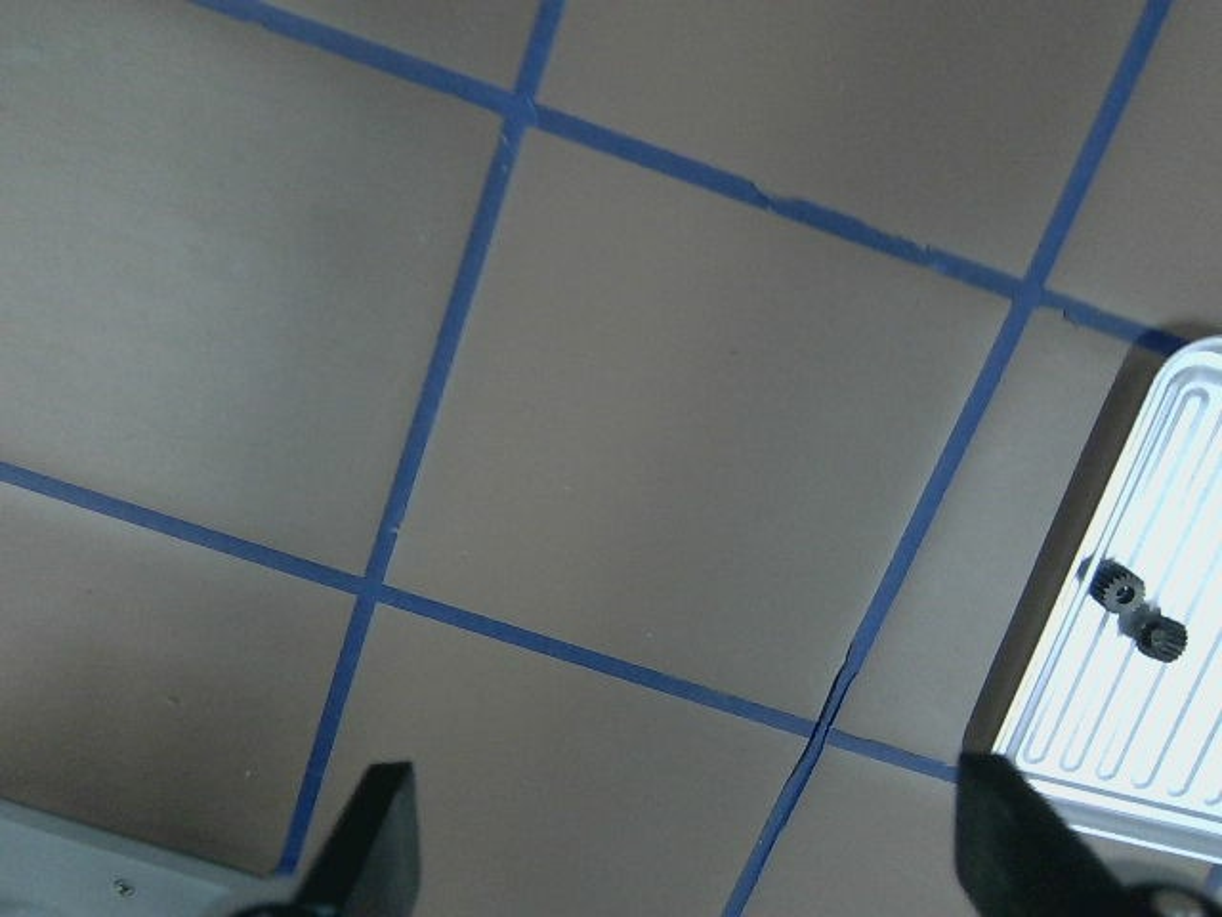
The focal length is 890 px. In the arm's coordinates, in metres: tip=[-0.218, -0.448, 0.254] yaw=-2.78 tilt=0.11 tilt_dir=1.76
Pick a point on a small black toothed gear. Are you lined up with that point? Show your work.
Small black toothed gear: at (1117, 587)
Going straight down, the gripper lands at: (650, 457)
Offset right in the picture ~ 0.220 m
Offset up in the picture ~ -0.066 m
Picture right, in the arm's axes = (cos(yaw), sin(yaw)) = (cos(-2.78), sin(-2.78)) = (-0.935, -0.354)
Picture up, in the arm's axes = (-sin(yaw), cos(yaw)) = (0.354, -0.935)
Move = offset right * picture right + offset up * picture up = 0.220 * (-0.935, -0.354) + (-0.066) * (0.354, -0.935) = (-0.229, -0.016) m
New position = tip + move = (-0.218, -0.448) + (-0.229, -0.016) = (-0.447, -0.464) m
Distance to move = sqrt((-0.229)**2 + (-0.016)**2) = 0.230 m
Lined up (within 0.02 m)? 0.230 >= 0.02, so no
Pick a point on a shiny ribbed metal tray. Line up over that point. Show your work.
Shiny ribbed metal tray: at (1110, 730)
Going straight down, the gripper lands at: (650, 457)
Offset right in the picture ~ 0.231 m
Offset up in the picture ~ -0.148 m
Picture right, in the arm's axes = (cos(yaw), sin(yaw)) = (cos(-2.78), sin(-2.78)) = (-0.935, -0.354)
Picture up, in the arm's axes = (-sin(yaw), cos(yaw)) = (0.354, -0.935)
Move = offset right * picture right + offset up * picture up = 0.231 * (-0.935, -0.354) + (-0.148) * (0.354, -0.935) = (-0.268, 0.057) m
New position = tip + move = (-0.218, -0.448) + (-0.268, 0.057) = (-0.486, -0.391) m
Distance to move = sqrt((-0.268)**2 + 0.057**2) = 0.274 m
Lined up before the move (within 0.02 m)? 0.274 >= 0.02, so no
